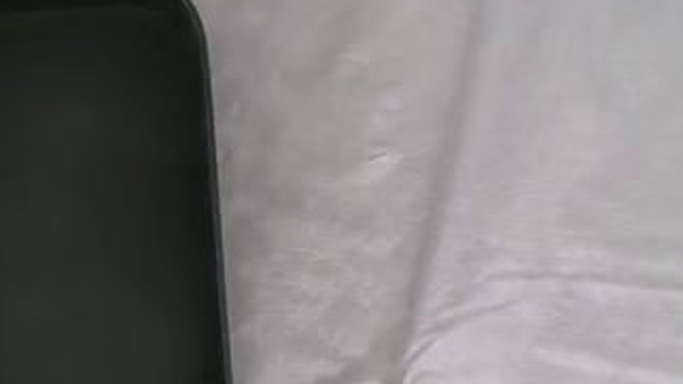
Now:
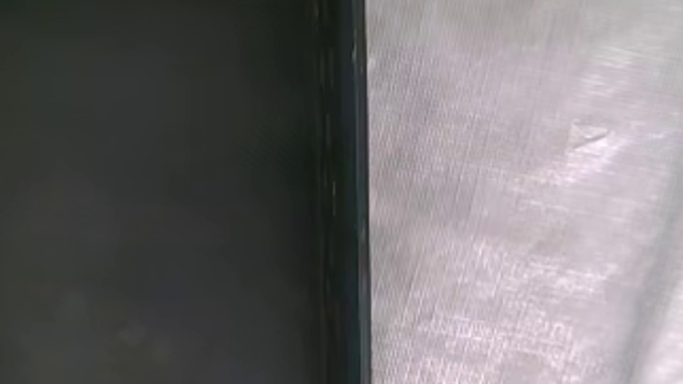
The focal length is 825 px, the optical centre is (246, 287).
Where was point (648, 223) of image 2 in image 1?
[417, 209]
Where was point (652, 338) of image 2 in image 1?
[425, 284]
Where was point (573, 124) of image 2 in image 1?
[366, 146]
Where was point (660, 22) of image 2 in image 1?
[416, 81]
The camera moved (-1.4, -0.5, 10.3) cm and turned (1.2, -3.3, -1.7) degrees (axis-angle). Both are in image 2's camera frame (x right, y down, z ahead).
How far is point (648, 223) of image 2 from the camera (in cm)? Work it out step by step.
Same point in image 1: (417, 209)
Lens distortion: small
Corrected for the turn = (417, 209) rotated by (-1.2, 3.3, 1.7) degrees = (469, 231)
Parallax in x = 469 - 648 = -179 px
Pixels from centre = 469 - 246 = 223 px
Depth = (focal length * move right - pixels from centre * move ahead) / parallax = (825 * (-1.4) - 223 * 10.3) / (-179) = (-1155 - 2296.9) / (-179) = -3451.9 / (-179) = 19.3 cm
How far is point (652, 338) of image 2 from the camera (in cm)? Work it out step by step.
Same point in image 1: (425, 284)
Lens distortion: small
Corrected for the turn = (425, 284) rotated by (-1.2, 3.3, 1.7) degrees = (475, 307)
Parallax in x = 475 - 652 = -177 px
Pixels from centre = 475 - 246 = 229 px
Depth = (focal length * move right - pixels from centre * move ahead) / parallax = (825 * (-1.4) - 229 * 10.3) / (-177) = (-1155 - 2358.7) / (-177) = -3513.7 / (-177) = 19.9 cm
